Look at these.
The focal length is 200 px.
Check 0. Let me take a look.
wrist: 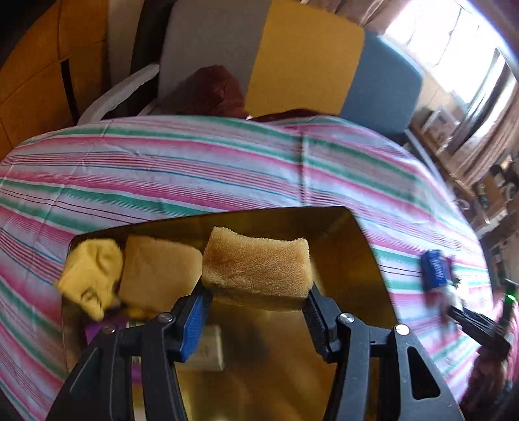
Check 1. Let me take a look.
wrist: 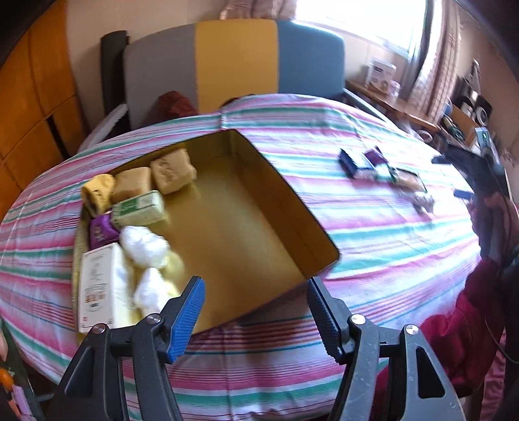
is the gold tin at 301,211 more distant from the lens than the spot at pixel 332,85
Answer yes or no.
no
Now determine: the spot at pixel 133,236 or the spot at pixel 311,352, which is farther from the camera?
the spot at pixel 133,236
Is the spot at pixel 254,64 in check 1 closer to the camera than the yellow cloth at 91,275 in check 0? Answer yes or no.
no
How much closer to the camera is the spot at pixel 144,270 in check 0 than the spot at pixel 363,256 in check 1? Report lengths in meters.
0.107 metres
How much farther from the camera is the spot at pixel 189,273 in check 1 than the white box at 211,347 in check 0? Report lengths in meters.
0.101 metres
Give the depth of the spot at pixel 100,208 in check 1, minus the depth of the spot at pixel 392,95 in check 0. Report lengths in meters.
-0.348 metres
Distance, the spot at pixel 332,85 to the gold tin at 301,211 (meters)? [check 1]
0.992 metres
